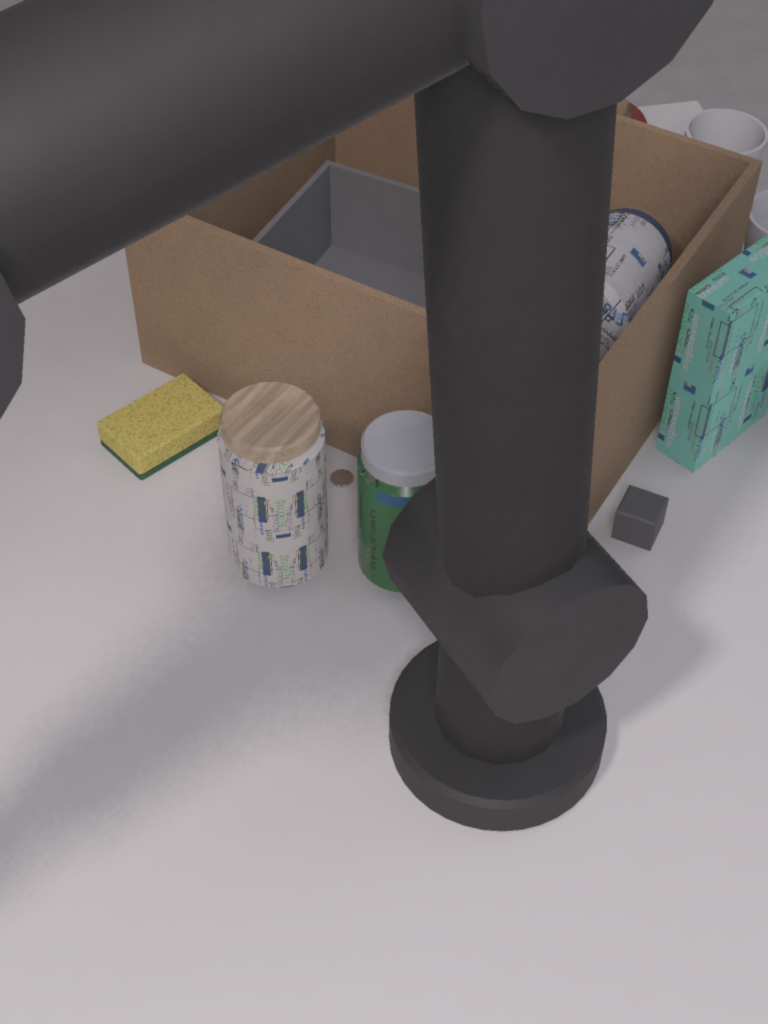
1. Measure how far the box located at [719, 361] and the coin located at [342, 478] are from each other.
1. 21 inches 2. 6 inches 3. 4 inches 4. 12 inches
4. 12 inches
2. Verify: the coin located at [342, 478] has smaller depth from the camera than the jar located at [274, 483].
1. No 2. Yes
1. No
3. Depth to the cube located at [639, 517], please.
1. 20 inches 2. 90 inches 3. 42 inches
3. 42 inches
